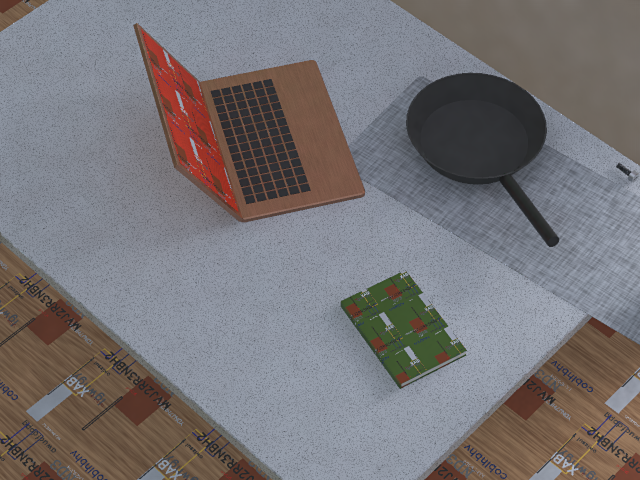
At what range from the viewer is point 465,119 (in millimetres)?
2676

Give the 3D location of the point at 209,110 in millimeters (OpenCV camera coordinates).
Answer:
(-192, -226, 2675)

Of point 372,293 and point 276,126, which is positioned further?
point 276,126

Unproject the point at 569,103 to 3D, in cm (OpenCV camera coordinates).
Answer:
(52.5, -28.7, 322.8)

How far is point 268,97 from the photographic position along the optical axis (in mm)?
2694

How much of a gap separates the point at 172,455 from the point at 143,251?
74.6 cm

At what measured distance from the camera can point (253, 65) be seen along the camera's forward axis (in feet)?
9.044

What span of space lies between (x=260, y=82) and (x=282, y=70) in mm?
49

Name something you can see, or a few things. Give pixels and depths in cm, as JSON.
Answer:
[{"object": "laptop", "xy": [253, 135], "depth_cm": 263.9}]

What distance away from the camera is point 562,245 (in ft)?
8.258

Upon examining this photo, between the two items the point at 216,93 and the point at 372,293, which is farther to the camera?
the point at 216,93

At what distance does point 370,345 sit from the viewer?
2.389 meters

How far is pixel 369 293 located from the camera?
2.440 meters

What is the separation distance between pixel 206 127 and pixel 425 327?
528mm

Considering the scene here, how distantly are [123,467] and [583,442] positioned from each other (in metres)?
0.939

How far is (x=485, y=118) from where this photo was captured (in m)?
2.678

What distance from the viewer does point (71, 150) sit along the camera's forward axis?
8.638 feet
